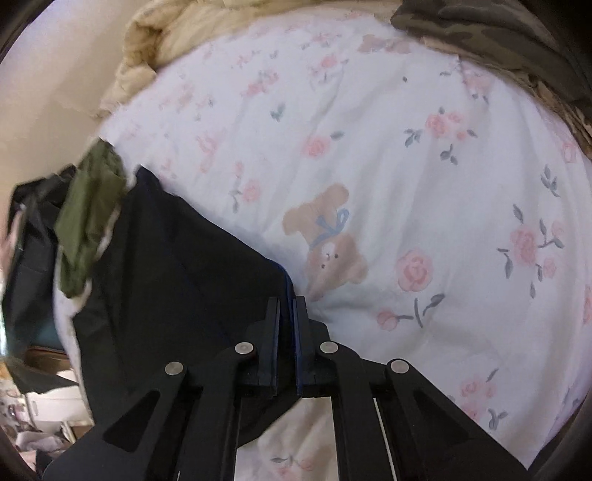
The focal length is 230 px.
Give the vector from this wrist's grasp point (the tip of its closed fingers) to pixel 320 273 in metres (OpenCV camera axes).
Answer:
(0.019, -0.020, 0.005)

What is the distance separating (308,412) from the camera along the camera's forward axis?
118mm

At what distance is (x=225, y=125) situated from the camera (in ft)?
0.708

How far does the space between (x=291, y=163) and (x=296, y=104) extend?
66 millimetres

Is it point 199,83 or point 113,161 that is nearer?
point 199,83

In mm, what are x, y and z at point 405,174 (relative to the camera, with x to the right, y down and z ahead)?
(70, -42, 116)

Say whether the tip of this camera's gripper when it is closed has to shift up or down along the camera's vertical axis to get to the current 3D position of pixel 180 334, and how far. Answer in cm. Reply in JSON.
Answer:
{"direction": "down", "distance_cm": 4.1}

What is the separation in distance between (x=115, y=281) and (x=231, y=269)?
0.221m

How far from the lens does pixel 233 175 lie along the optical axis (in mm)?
189

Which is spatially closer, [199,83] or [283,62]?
[283,62]

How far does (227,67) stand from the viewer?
268 millimetres

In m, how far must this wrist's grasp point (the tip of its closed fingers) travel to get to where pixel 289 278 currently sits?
0.020

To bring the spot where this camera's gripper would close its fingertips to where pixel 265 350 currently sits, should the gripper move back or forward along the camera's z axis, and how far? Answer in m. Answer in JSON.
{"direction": "back", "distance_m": 0.048}

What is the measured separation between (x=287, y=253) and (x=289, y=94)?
5.98 inches

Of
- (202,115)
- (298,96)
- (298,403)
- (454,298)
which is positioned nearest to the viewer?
(454,298)

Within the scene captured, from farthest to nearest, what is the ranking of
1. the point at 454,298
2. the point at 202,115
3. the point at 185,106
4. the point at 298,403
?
1. the point at 185,106
2. the point at 202,115
3. the point at 298,403
4. the point at 454,298

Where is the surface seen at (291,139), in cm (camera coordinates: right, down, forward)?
(0.3, -8.5, 16.7)

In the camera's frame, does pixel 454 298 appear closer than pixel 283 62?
Yes

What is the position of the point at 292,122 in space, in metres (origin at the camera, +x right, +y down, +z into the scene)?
(0.004, -0.103, 0.171)

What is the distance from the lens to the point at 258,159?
179mm

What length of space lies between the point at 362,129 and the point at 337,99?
4.3cm

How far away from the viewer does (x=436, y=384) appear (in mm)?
84

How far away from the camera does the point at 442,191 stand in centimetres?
10.3

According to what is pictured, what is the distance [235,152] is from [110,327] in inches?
11.48

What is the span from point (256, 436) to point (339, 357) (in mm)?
123

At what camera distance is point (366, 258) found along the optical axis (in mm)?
122

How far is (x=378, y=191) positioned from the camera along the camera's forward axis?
4.89 inches
